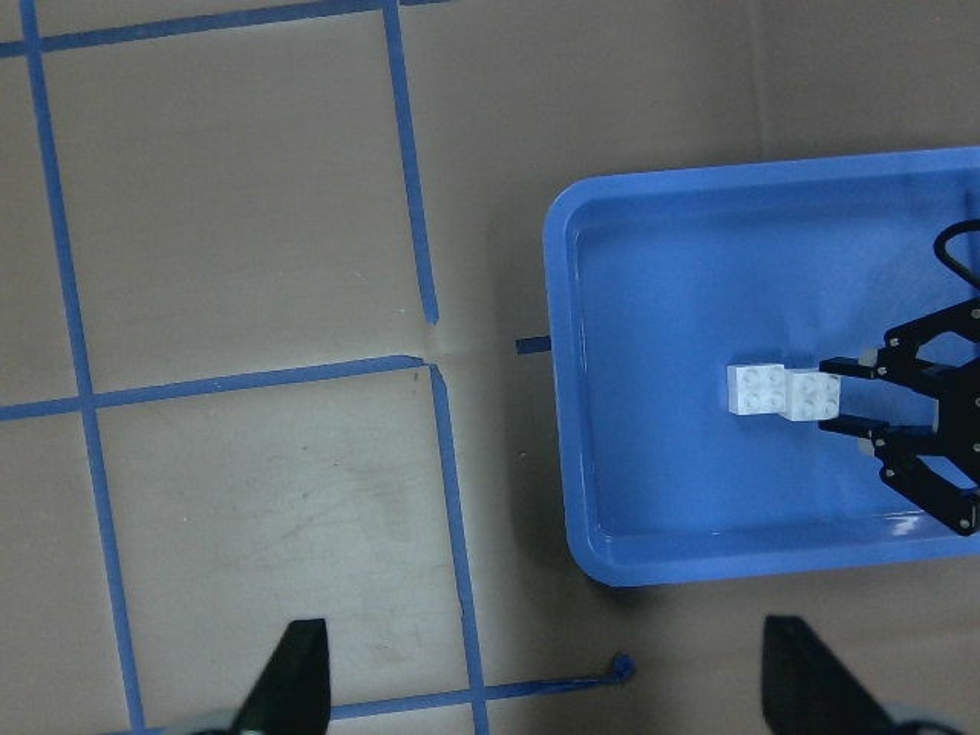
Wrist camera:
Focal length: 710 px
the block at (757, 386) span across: 36 mm
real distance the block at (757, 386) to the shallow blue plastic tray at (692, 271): 88 mm
